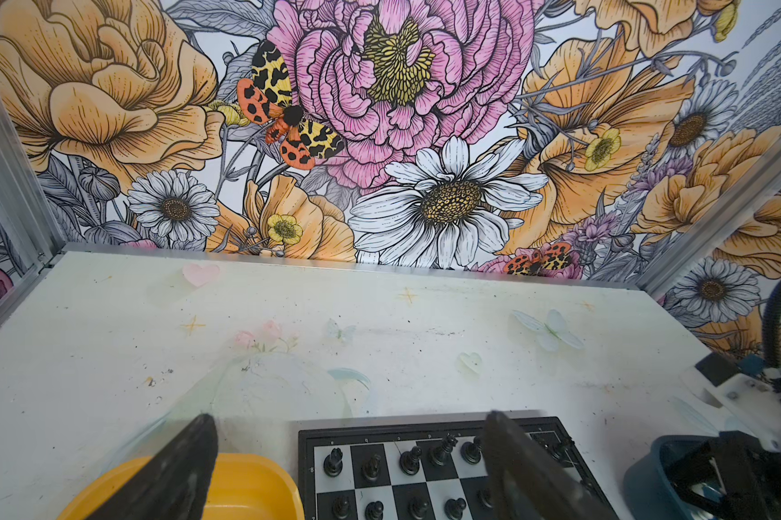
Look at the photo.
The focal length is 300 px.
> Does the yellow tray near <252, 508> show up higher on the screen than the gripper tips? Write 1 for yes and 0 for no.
0.
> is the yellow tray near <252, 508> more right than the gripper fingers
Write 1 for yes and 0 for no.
0
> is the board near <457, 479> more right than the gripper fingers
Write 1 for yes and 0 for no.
1
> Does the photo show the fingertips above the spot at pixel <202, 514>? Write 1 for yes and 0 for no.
1.
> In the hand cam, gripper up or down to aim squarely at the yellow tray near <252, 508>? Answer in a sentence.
In the wrist camera image, pointing straight at the yellow tray near <252, 508> requires the gripper to move down.
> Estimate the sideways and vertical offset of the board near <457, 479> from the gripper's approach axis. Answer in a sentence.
The sideways and vertical offset from the gripper's axis to the board near <457, 479> is 10.8 cm to the right and 23.1 cm down.
